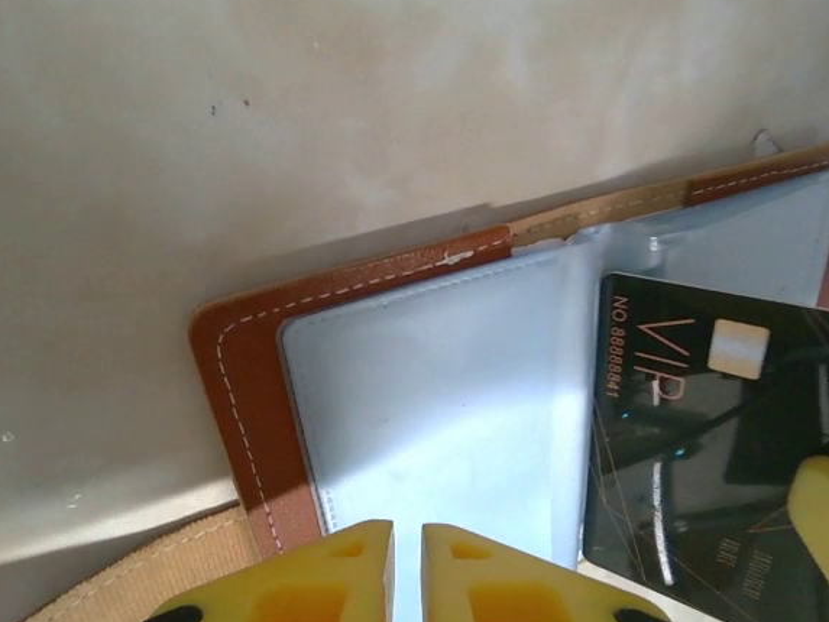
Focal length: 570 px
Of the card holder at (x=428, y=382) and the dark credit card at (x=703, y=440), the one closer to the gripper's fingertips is the card holder.
